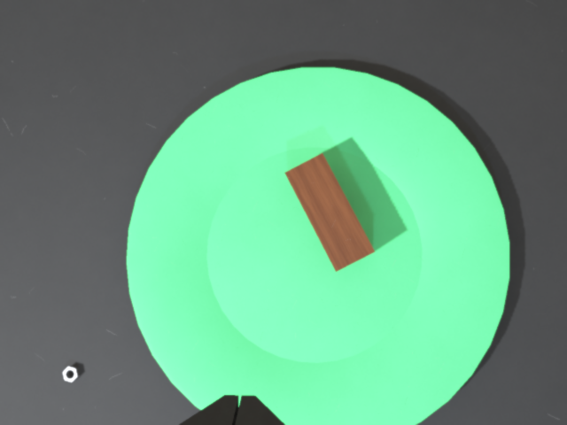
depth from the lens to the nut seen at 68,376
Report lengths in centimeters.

It's about 40.1 centimeters away.

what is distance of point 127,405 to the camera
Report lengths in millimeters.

Roughly 397 millimeters from the viewpoint.

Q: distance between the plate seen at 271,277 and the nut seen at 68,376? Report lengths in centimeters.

Roughly 16.5 centimeters.

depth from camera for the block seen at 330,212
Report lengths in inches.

Looks like 14.4 inches.

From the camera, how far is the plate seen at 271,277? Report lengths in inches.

15.4 inches.

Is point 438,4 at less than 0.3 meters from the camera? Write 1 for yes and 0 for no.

0

